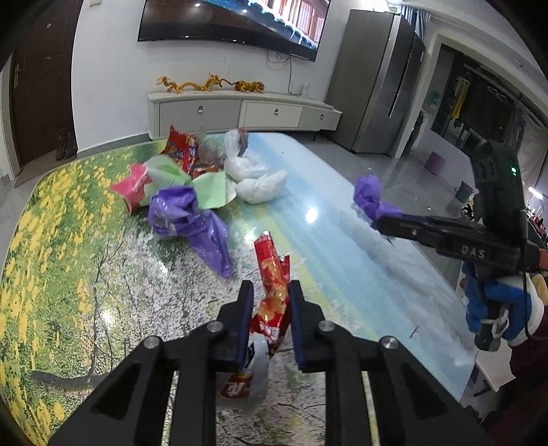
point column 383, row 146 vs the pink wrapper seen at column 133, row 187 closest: pink wrapper seen at column 133, row 187
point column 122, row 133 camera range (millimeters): 1138
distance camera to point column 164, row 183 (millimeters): 181
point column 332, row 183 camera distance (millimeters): 346
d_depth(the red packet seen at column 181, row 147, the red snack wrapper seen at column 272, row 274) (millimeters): 133
